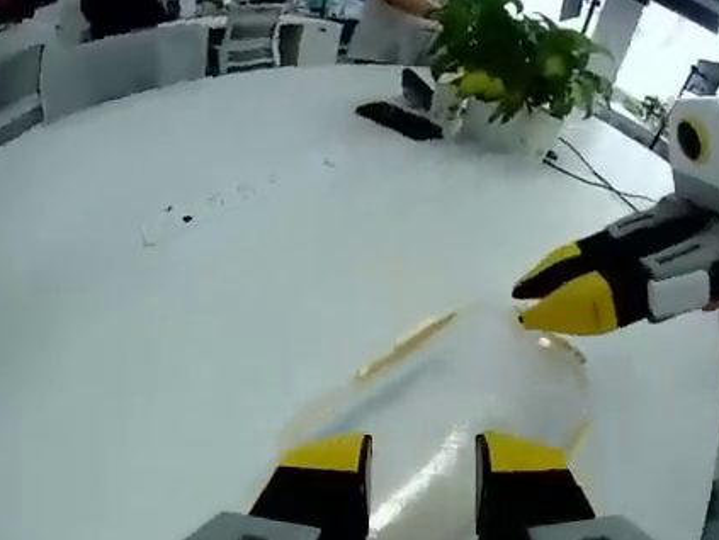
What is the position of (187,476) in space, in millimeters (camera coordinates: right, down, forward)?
(-113, 125, 178)

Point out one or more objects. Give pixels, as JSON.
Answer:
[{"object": "clear container", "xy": [454, 410]}]

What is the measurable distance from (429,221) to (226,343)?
0.262 meters

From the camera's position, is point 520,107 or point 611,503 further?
point 520,107

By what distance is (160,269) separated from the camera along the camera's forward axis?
0.298 meters

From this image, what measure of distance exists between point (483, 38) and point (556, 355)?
1.727ft

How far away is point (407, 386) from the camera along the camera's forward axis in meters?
0.248

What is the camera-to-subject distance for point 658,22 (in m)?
2.249

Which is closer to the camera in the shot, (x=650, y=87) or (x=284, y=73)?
(x=284, y=73)

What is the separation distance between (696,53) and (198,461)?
485.2 centimetres

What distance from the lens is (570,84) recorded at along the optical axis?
50.4cm

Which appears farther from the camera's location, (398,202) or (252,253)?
(398,202)

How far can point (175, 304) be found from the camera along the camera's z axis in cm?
27.3

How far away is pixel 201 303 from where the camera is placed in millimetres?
279

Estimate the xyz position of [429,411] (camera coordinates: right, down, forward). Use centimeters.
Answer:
(4.6, 9.9, 23.4)

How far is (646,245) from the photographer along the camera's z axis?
0.525ft

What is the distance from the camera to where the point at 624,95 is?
2708mm

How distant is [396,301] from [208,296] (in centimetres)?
16.3
